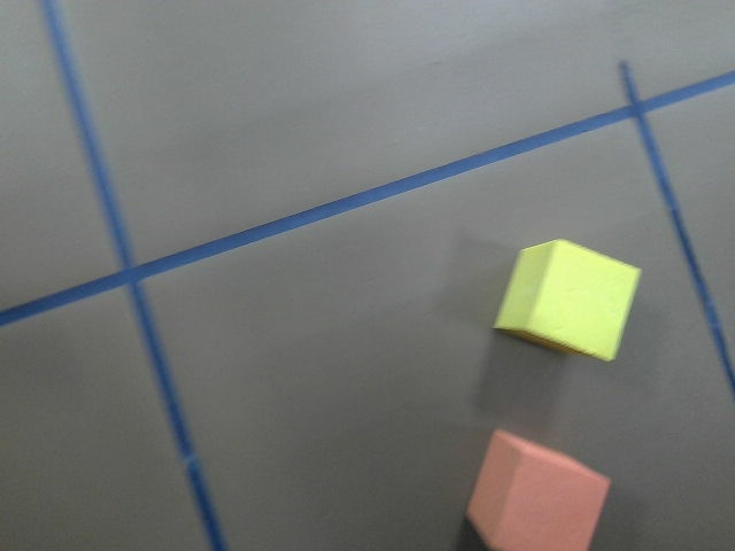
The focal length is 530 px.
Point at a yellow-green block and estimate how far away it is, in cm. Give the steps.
Pixel: (570, 293)
Opposite edges: (512, 278), (626, 316)
Size in pixels = √((626 - 512)² + (316 - 278)²) = 120 px
Actual size ≈ 8.1 cm
Depth = focal length × actual size / size in pixels = 530 × 8.1 / 120 = 35.8 cm
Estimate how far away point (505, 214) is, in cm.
40.6
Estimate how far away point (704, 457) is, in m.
0.406
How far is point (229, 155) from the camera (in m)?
0.388
